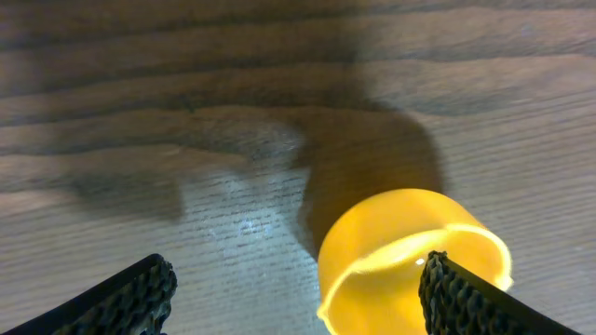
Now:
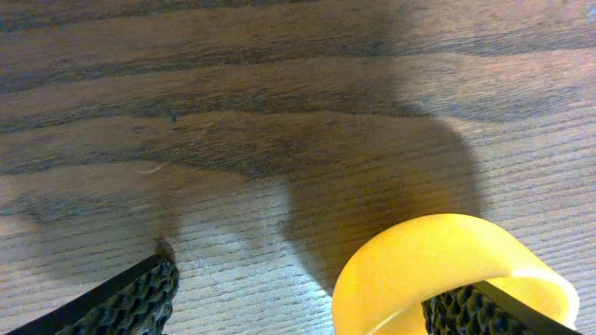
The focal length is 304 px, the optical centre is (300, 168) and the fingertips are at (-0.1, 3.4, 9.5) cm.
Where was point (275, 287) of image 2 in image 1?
[272, 254]
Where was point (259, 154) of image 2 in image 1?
[258, 140]
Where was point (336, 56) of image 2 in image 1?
[320, 62]
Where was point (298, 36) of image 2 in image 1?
[289, 47]
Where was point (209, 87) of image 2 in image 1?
[220, 85]
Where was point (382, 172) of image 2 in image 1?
[359, 156]
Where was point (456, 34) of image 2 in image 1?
[415, 45]
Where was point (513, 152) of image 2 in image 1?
[468, 140]
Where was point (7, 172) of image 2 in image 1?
[59, 153]
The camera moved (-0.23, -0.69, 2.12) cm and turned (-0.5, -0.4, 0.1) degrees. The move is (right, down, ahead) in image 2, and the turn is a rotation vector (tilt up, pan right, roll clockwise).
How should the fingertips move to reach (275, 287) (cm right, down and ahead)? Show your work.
In image 1: (272, 254)
Lens distortion: small
Corrected for the turn = (272, 254) rotated by (0.5, 0.4, -0.1) degrees = (274, 251)
Parallax in y = 251 - 287 = -36 px
Pixels from centre = 251 - 168 = 83 px
Depth = (focal length * move down - pixels from centre * move ahead) / parallax = (304 * (-0.69) - 83 * 2.12) / (-36) = (-209.76 - 175.96) / (-36) = -385.72 / (-36) = 10.7 cm
Right of the camera = (x - centre x) * depth / focal length = (275 - 300) * 10.7 / 304 = -0.9 cm
Down from the camera = (y - centre y) * depth / focal length = (287 - 168) * 10.7 / 304 = 4.2 cm
From the fingertips = (right, down, depth) - fingertips = (-0.9, 4.2, 10.7) - (-0.1, 3.4, 9.5) = (-0.8, 0.8, 1.2) cm
Between the fingers? maybe
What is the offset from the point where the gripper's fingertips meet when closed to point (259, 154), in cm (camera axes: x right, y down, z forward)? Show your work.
In image 1: (258, 140)
Lens distortion: small
Corrected for the turn = (258, 140) rotated by (0.5, 0.4, -0.1) degrees = (260, 137)
Parallax in y = 137 - 154 = -17 px
Pixels from centre = 137 - 168 = -31 px
Depth = (focal length * move down - pixels from centre * move ahead) / parallax = (304 * (-0.69) - (-31) * 2.12) / (-17) = (-209.76 - (-65.72)) / (-17) = -144.04 / (-17) = 8.5 cm
Right of the camera = (x - centre x) * depth / focal length = (259 - 300) * 8.5 / 304 = -1.1 cm
Down from the camera = (y - centre y) * depth / focal length = (154 - 168) * 8.5 / 304 = -0.4 cm
From the fingertips = (right, down, depth) - fingertips = (-1.1, -0.4, 8.5) - (-0.1, 3.4, 9.5) = (-1.0, -3.8, -1.0) cm
Between the fingers? no
